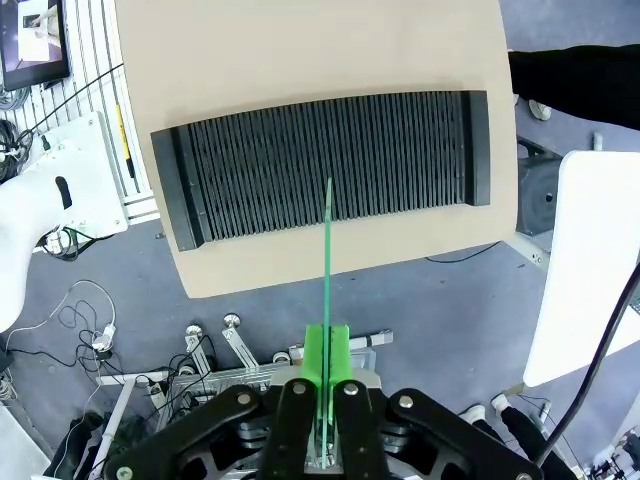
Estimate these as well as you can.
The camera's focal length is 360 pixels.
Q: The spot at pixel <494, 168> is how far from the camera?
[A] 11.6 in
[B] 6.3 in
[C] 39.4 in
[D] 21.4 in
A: [D]
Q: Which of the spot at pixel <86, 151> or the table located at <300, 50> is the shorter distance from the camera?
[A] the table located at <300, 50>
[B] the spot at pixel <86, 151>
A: [A]
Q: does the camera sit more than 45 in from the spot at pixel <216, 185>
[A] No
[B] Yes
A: [A]
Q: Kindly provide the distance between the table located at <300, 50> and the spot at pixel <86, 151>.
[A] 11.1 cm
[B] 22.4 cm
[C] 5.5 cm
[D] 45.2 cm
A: [D]
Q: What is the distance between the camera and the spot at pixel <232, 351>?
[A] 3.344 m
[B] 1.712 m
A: [B]
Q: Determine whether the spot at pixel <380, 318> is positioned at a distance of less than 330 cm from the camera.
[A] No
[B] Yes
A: [B]
